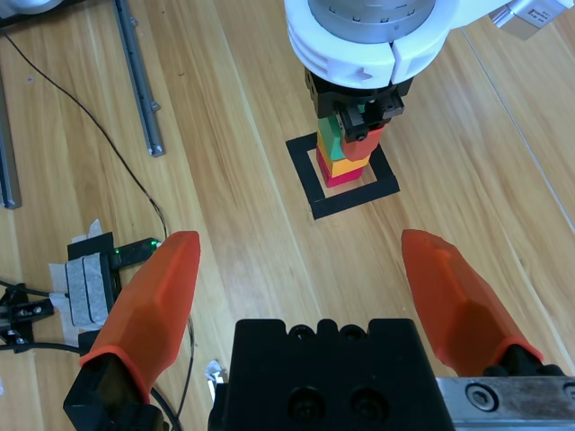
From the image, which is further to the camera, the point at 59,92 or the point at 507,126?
the point at 59,92

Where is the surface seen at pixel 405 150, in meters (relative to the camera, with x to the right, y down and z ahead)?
(0.137, -0.084, 0.407)

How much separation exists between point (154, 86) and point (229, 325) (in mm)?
315

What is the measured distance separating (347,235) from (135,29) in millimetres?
397

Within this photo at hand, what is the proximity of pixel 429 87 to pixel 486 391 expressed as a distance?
0.423 meters

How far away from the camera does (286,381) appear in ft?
0.224

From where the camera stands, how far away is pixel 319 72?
193 mm

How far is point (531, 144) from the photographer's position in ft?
1.301

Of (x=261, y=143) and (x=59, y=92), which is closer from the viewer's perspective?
(x=261, y=143)

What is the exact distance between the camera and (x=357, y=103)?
9.14 inches

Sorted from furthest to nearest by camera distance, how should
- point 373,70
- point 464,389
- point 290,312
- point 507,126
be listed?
point 507,126
point 290,312
point 373,70
point 464,389

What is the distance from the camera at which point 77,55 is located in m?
0.471

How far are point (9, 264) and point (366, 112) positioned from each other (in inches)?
17.20

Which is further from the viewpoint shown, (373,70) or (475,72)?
(475,72)

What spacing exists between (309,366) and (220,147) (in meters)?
0.383

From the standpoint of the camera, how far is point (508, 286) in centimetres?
36.5

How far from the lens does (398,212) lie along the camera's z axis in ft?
1.284

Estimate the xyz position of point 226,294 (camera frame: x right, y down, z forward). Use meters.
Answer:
(-0.066, 0.079, 0.385)

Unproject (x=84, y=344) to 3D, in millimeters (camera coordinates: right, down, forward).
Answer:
(-221, 133, 381)

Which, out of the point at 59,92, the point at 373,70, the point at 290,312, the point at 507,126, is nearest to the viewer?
the point at 373,70

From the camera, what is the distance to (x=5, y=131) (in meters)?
0.446

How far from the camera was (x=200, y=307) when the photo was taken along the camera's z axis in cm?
38.5

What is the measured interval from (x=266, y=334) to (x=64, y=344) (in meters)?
0.394
